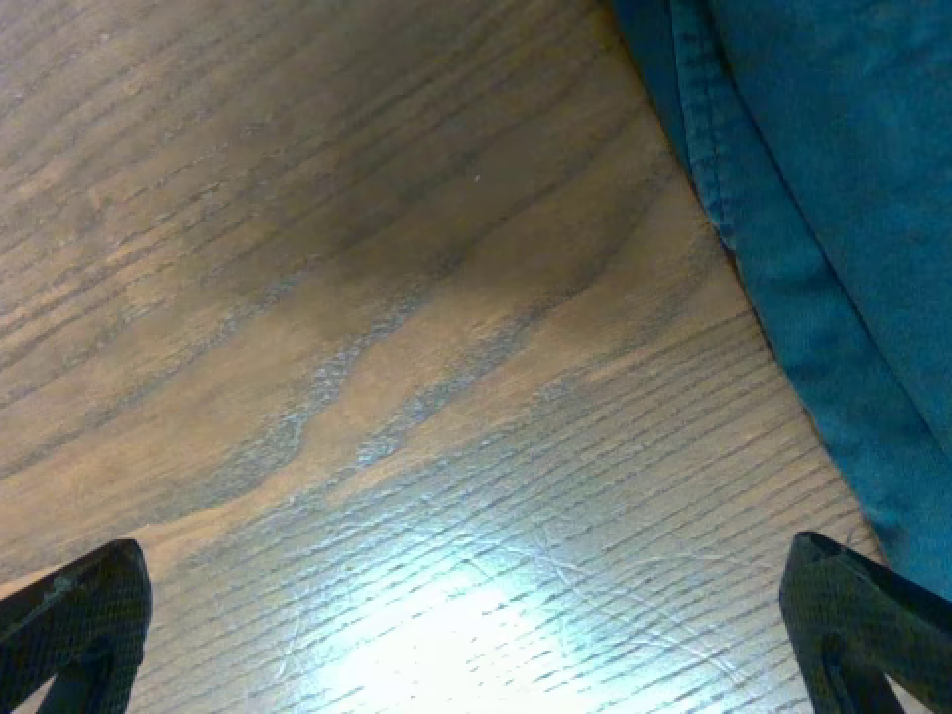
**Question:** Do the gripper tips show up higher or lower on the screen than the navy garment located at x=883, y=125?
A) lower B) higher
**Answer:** A

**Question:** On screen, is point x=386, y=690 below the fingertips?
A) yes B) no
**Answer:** A

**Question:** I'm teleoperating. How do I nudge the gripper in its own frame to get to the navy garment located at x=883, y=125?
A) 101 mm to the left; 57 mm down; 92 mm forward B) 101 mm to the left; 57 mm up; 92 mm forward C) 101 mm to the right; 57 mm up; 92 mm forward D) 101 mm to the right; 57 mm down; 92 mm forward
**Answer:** C

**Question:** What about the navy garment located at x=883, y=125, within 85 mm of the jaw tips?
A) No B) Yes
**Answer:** A

